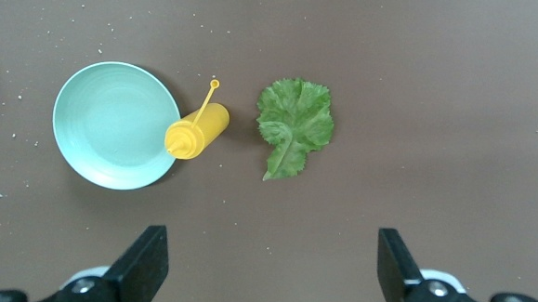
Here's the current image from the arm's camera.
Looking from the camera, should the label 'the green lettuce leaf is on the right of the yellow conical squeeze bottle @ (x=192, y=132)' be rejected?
no
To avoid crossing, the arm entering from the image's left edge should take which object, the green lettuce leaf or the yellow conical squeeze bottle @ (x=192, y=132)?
the yellow conical squeeze bottle
